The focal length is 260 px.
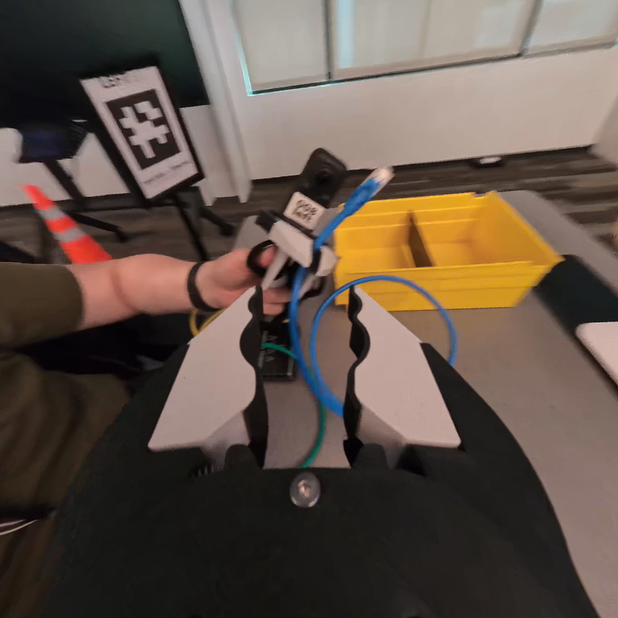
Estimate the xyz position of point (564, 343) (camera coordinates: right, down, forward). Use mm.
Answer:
(360, 48, 366)

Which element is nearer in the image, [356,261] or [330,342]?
[330,342]

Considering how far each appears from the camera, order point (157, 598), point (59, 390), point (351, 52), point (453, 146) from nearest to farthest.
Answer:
point (157, 598), point (59, 390), point (351, 52), point (453, 146)

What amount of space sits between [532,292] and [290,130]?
2663 millimetres

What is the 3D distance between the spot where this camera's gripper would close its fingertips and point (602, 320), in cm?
49.4

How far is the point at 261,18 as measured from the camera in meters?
1.991

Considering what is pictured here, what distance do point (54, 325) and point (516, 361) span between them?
25.07 inches

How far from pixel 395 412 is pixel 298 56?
295.6 centimetres

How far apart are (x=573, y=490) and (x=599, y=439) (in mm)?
71

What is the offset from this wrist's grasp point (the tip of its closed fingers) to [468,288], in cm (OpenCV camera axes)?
(24.0, -1.9, 23.3)

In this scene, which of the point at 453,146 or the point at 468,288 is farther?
the point at 453,146

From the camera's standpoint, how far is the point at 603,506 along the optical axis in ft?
0.814

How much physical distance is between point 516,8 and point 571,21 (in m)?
0.444

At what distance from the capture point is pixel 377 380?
0.079m

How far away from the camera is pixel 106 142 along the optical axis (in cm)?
62.4

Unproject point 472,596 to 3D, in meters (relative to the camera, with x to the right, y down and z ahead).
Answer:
(0.024, 0.043, 0.038)

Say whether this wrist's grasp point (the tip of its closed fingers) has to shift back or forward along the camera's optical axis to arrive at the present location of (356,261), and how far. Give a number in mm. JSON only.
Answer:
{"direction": "forward", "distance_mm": 393}

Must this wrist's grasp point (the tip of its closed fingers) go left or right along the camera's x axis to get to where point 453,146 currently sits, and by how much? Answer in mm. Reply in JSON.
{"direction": "right", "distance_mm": 1400}

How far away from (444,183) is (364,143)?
0.856 metres

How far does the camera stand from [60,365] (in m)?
0.545

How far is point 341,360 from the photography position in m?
0.391

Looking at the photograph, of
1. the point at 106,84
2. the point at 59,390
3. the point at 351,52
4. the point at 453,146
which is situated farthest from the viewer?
the point at 453,146

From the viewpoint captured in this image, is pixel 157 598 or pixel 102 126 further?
pixel 102 126

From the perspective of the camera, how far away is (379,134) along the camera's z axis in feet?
8.053

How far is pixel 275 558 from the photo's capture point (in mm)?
42

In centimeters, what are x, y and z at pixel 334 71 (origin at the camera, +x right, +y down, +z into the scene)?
(21.7, -201.5, 219.8)

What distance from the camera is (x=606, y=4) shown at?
1.905 m
